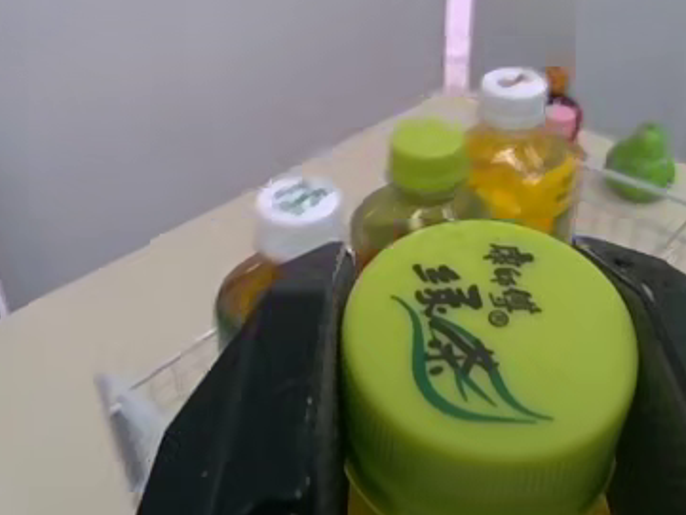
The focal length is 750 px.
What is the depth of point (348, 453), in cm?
7.8
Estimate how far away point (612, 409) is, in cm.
7.0
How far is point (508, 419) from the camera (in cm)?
6.9
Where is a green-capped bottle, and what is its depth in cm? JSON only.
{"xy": [493, 350], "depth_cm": 7.4}
